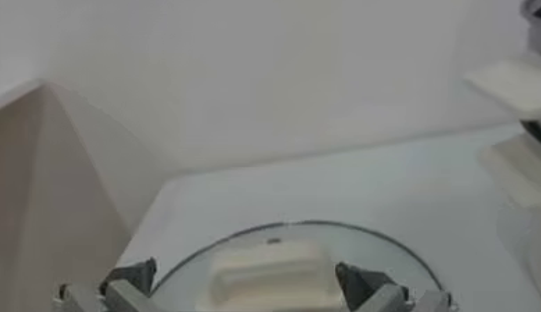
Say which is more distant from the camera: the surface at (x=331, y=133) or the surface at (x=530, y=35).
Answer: The farther one is the surface at (x=331, y=133).
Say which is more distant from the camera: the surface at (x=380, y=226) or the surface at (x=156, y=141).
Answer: The farther one is the surface at (x=156, y=141).
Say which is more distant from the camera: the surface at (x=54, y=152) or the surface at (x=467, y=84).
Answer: The farther one is the surface at (x=54, y=152).
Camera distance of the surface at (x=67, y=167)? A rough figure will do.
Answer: It's 75 cm away.
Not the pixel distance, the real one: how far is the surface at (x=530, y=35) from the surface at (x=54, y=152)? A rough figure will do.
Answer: Looks like 70 cm.
